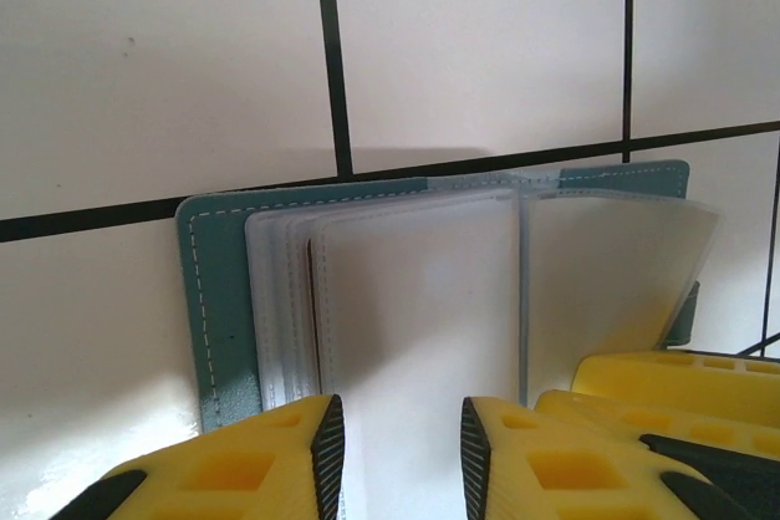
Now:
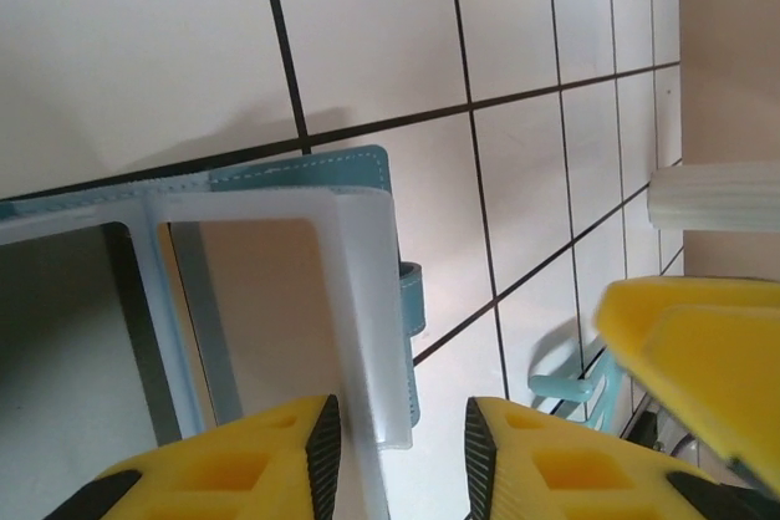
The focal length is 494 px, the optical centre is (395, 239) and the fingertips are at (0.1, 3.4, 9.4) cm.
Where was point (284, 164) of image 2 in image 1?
[612, 170]
